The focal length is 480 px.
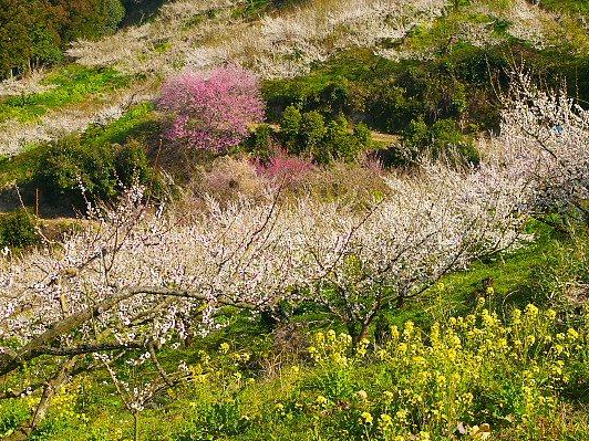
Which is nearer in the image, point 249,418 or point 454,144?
point 249,418

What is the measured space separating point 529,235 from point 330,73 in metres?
20.2

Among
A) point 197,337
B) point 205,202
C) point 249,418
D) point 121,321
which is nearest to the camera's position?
point 249,418

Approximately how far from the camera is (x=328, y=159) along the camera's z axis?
21.9 metres

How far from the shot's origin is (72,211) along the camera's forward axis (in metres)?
22.2

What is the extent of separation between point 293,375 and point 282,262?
3152 mm

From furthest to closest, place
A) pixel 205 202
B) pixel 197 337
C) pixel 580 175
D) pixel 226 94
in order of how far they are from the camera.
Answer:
pixel 226 94 → pixel 205 202 → pixel 197 337 → pixel 580 175

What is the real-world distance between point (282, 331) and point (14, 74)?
42868 millimetres

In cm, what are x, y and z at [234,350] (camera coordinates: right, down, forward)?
(-123, 267, 984)

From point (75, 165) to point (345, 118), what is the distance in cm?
1353

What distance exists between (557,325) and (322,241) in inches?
177

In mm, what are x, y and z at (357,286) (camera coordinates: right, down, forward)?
(1135, 1204, 8686)

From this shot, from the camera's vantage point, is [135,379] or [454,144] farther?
[454,144]

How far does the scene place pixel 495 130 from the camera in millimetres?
22675

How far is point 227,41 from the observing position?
122 feet

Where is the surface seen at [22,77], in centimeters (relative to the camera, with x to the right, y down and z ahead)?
(-2138, -1124, 3813)

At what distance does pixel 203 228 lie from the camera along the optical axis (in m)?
11.0

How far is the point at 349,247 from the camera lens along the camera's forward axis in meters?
9.23

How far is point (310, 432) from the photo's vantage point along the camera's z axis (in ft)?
14.0

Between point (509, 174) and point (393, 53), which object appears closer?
point (509, 174)

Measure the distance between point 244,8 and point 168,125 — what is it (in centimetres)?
2540

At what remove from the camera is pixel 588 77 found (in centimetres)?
2222

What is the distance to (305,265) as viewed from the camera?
9.25 meters
